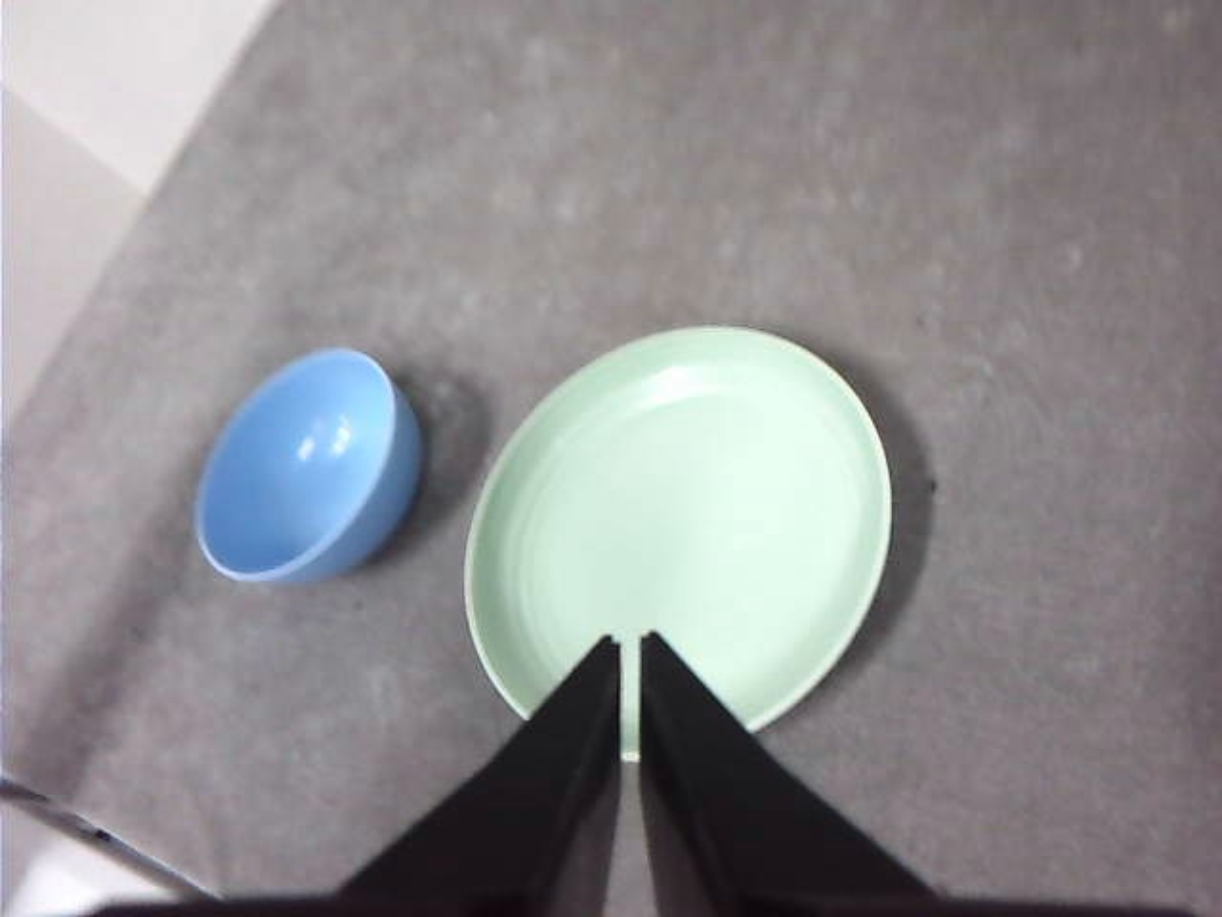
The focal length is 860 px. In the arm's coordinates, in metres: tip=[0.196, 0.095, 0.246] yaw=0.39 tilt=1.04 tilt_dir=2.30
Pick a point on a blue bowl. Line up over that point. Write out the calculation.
Blue bowl: pixel (312, 472)
Going straight down, the gripper lands at: (961, 871)
Offset right in the image ≈ -0.327 m
Offset up in the image ≈ 0.234 m
Image right, in the arm's axes = (cos(yaw), sin(yaw)) = (cos(0.39), sin(0.39)) = (0.925, 0.380)
Image up, in the arm's axes = (-sin(yaw), cos(yaw)) = (-0.380, 0.925)
Move = offset right * image right + offset up * image up = -0.327 * (0.925, 0.380) + 0.234 * (-0.380, 0.925) = (-0.391, 0.092) m
Target = tip + move = (0.196, 0.095) + (-0.391, 0.092) = (-0.195, 0.187) m
Length of the move = sqrt((-0.391)^2 + 0.092^2) = 0.402 m
Lined up before the move (within 0.02 m)? 0.402 >= 0.02, so no
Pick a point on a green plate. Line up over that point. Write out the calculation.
Green plate: pixel (694, 495)
Going straight down, the gripper lands at: (961, 871)
Offset right in the image ≈ -0.084 m
Offset up in the image ≈ 0.160 m
Image right, in the arm's axes = (cos(yaw), sin(yaw)) = (cos(0.39), sin(0.39)) = (0.925, 0.380)
Image up, in the arm's axes = (-sin(yaw), cos(yaw)) = (-0.380, 0.925)
Move = offset right * image right + offset up * image up = -0.084 * (0.925, 0.380) + 0.160 * (-0.380, 0.925) = (-0.139, 0.116) m
Target = tip + move = (0.196, 0.095) + (-0.139, 0.116) = (0.057, 0.211) m
Length of the move = sqrt((-0.139)^2 + 0.116^2) = 0.181 m
Lined up before the move (within 0.02 m)? 0.181 >= 0.02, so no
